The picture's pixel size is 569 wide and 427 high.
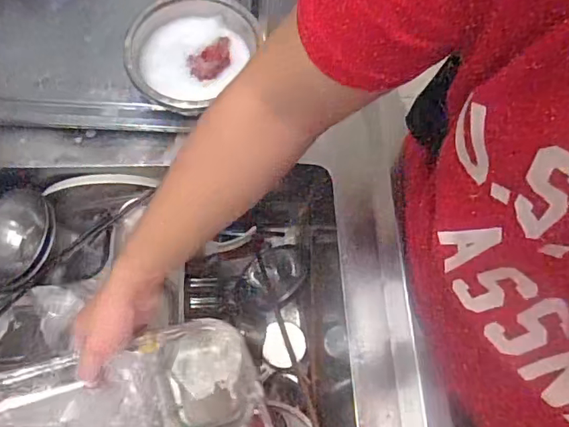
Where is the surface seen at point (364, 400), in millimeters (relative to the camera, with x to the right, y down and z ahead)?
(90, 216, 610)

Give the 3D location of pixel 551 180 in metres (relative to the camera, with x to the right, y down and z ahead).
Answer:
(0.135, -0.017, 0.279)

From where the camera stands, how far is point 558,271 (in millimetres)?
308

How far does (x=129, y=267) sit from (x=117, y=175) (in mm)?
220

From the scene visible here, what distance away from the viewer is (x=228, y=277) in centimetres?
85.3

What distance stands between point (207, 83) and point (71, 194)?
249mm

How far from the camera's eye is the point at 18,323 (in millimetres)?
641

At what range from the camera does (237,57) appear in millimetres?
649

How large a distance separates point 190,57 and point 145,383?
41.0 centimetres

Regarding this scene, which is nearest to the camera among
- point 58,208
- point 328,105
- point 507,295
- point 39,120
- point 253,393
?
point 507,295

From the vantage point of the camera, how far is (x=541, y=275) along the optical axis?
1.042ft

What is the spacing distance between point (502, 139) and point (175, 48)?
48.0 cm

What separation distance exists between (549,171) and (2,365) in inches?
24.63

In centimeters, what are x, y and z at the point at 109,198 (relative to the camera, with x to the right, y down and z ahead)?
(-25.2, -2.2, 69.8)

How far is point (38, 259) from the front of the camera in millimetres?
647

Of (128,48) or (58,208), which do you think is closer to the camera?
(128,48)

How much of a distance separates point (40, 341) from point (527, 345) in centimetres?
53.9

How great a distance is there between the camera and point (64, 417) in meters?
0.500

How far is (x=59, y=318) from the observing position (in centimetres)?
61.1

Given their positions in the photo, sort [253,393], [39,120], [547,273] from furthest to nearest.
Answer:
[39,120]
[253,393]
[547,273]

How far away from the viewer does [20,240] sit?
2.211 ft

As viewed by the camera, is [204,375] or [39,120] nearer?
[204,375]

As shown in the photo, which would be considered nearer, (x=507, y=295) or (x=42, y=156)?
(x=507, y=295)
